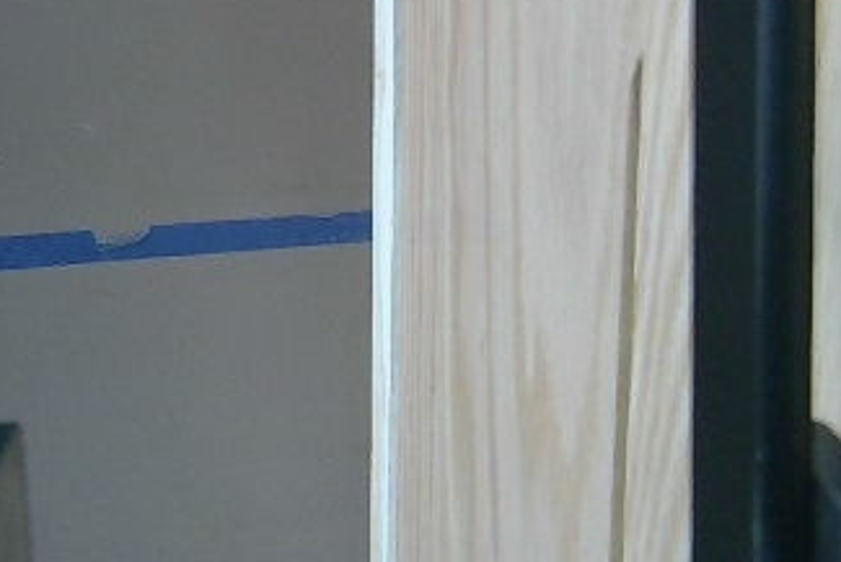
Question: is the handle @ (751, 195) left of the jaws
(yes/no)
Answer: no

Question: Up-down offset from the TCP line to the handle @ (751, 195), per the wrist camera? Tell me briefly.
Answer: Nudge it 4.1 centimeters up.

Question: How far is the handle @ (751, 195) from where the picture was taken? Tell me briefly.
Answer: Roughly 12.7 centimeters from the viewpoint.

